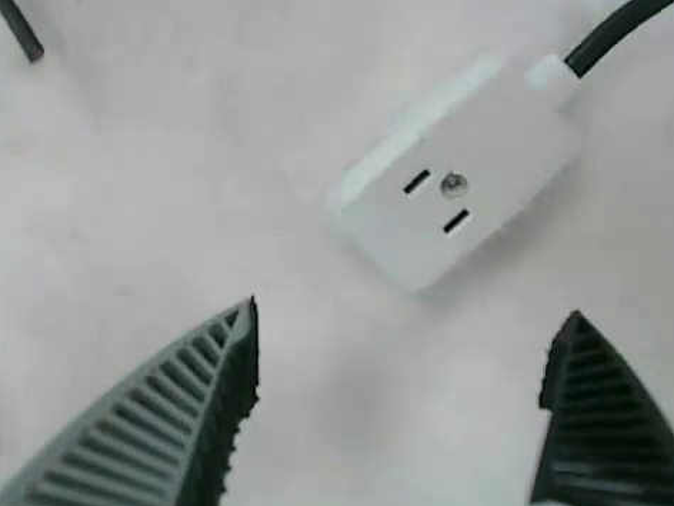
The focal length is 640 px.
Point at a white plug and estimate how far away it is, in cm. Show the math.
Pixel: (469, 160)
Endpoints: (363, 252), (569, 71)
Size in the image = √((569 - 363)² + (252 - 71)²) = 274 px
True size ≈ 5.8 cm
Distance = focal length × true size / size in the image = 640 × 5.8 / 274 = 13.5 cm
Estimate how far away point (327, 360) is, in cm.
17.4
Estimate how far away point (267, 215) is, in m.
0.165
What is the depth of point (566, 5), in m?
0.141
